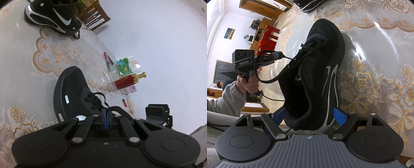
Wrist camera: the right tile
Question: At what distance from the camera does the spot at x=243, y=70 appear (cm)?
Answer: ~24.3 centimetres

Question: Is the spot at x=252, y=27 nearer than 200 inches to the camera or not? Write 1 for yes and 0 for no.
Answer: 1

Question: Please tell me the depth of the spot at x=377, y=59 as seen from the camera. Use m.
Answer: ~0.173 metres

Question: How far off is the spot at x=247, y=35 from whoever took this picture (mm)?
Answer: ~2813 millimetres

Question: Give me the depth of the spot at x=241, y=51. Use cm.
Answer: ~25.9 centimetres

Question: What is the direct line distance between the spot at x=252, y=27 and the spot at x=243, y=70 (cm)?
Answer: ~394.5 centimetres

